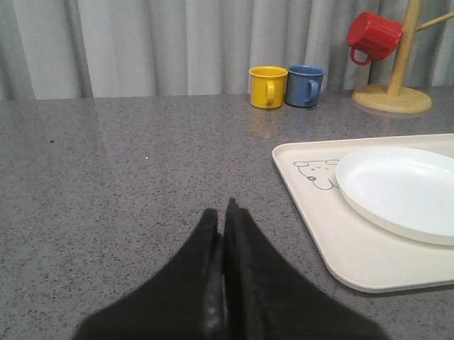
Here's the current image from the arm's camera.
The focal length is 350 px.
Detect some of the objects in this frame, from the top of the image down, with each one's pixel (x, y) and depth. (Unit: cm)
1. red mug: [377, 36], 63.5 cm
2. blue mug: [303, 82], 67.4 cm
3. yellow mug: [268, 83], 66.3 cm
4. wooden mug holder: [394, 98], 71.5 cm
5. white oval plate: [406, 192], 43.6 cm
6. beige tray: [366, 257], 33.7 cm

